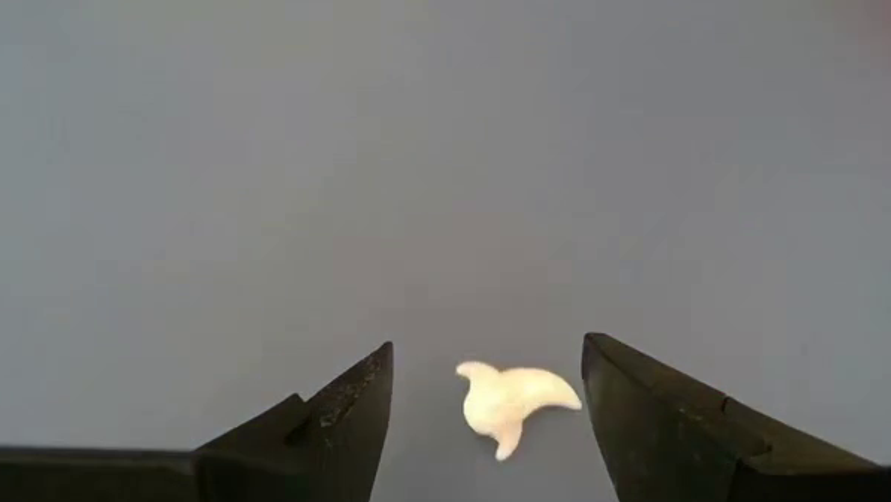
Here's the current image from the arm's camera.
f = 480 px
Input: By how much, and which way, is the white ghost near (514, 404) off to the side of the gripper? Answer in metres.
Output: 0.011 m right or so.
Input: Tell me the along-axis distance from the gripper's tips to the white ghost near (514, 404). Answer in metres.
Output: Around 0.010 m forward.
